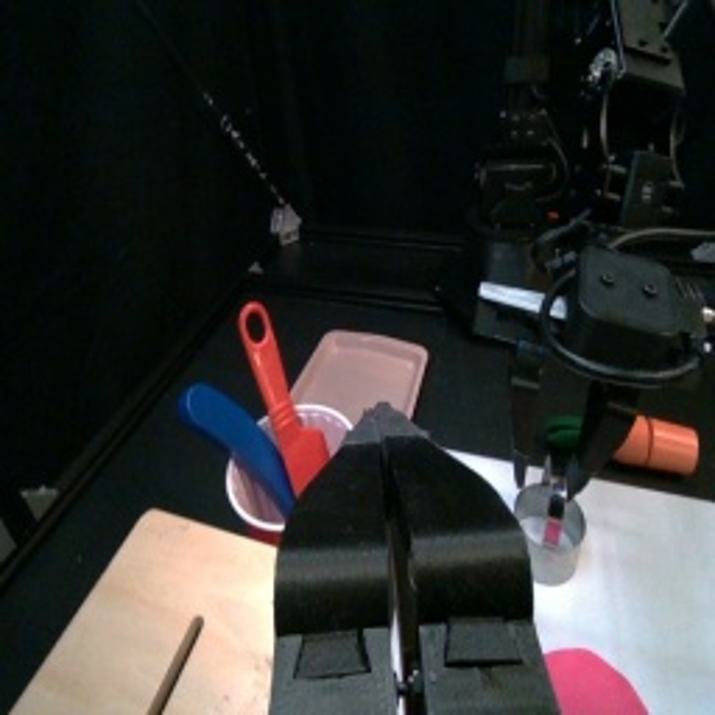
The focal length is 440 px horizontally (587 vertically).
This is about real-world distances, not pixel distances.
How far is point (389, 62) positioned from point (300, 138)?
18.5cm

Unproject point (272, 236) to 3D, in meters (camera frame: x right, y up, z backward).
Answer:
(-0.167, 0.181, -0.828)

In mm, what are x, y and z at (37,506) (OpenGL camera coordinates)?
(-320, -107, -427)

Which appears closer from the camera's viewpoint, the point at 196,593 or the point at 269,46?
the point at 196,593

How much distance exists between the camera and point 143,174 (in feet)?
1.786

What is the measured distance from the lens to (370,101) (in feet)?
2.391

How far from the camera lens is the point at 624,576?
362 mm

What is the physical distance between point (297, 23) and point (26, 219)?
0.473 metres

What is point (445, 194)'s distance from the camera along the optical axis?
30.22 inches

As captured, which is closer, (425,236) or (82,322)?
(82,322)

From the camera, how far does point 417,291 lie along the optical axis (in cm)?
68.6

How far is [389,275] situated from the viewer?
2.399 ft

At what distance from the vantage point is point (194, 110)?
61.6 centimetres

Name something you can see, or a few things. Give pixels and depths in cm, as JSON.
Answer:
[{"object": "orange toy", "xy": [666, 442], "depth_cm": 40.8}]

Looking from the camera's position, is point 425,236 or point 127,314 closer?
point 127,314

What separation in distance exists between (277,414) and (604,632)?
11.12 inches

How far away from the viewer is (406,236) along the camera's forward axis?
811 mm

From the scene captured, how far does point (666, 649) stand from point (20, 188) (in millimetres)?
629
